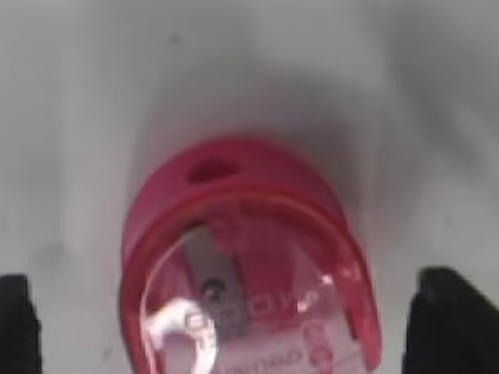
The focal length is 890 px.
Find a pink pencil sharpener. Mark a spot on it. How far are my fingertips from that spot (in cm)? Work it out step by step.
Where the fingertips would meet: at (219, 298), depth ≈ 12.1 cm
Pink pencil sharpener: at (247, 291), depth ≈ 12.4 cm
Ahead = object depth - fingertip depth = 12.4 - 12.1 = 0.3 cm
Right of the fingertips ≈ 0.4 cm
Down from the fingertips ≈ 0.0 cm
Total distance = √(ahead² + right² + down²) = √(0.3² + 0.4² + 0.0²) = 0.5 cm
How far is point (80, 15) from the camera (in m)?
0.126
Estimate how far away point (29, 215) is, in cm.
13.6
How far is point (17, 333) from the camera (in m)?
0.103
